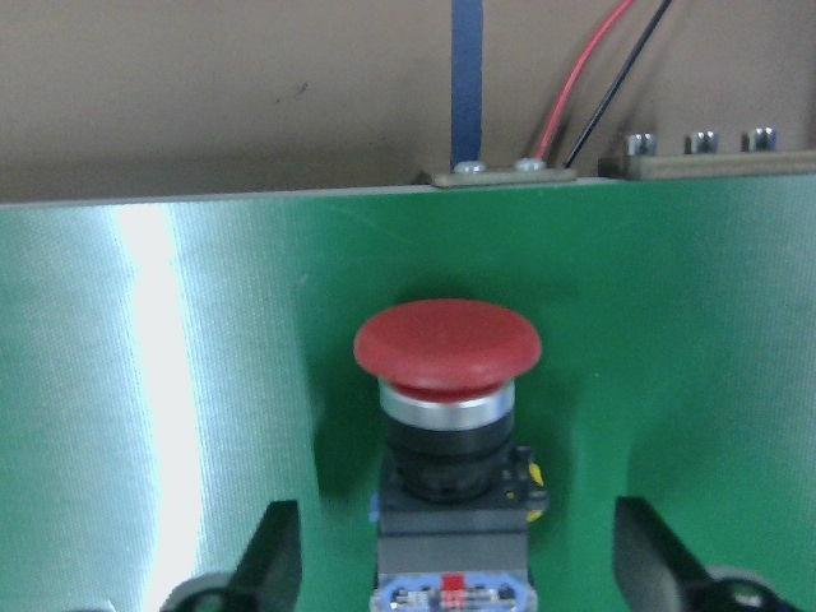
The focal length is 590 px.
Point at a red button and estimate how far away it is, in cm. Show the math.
Location: (440, 349)
Edges: (355, 350), (541, 350)
Span in the image = 541 − 355 = 186 px
Physical span ≈ 4.0 cm
Distance from the camera = focal length × physical span ÷ span in the image = 590 × 4.0 ÷ 186 = 12.7 cm
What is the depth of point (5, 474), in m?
0.160
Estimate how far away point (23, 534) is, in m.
0.164
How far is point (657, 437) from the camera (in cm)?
15.4
